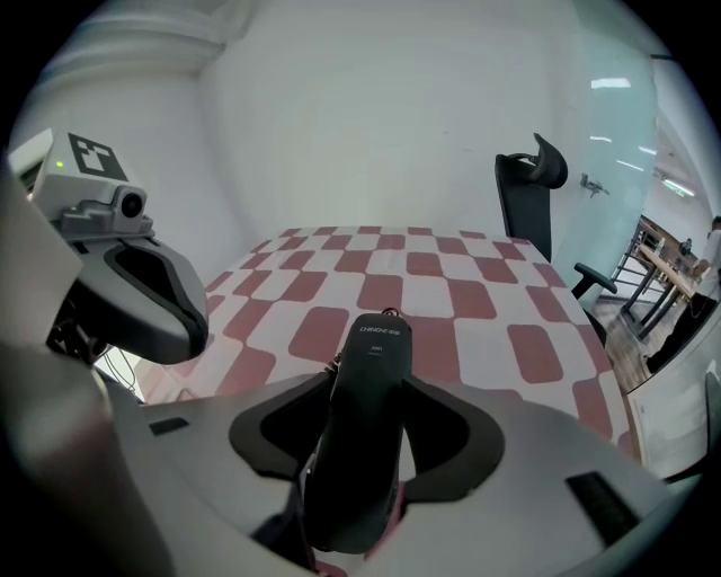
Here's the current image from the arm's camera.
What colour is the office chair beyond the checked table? Black
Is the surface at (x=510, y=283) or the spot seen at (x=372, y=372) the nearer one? spot seen at (x=372, y=372)
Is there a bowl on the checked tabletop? No, there is no bowl on the checked tabletop.
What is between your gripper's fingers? A long black object
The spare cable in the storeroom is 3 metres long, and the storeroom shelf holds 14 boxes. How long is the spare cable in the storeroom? The spare cable in the storeroom is 3 metres long.
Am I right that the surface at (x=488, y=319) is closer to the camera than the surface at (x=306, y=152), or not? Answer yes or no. yes
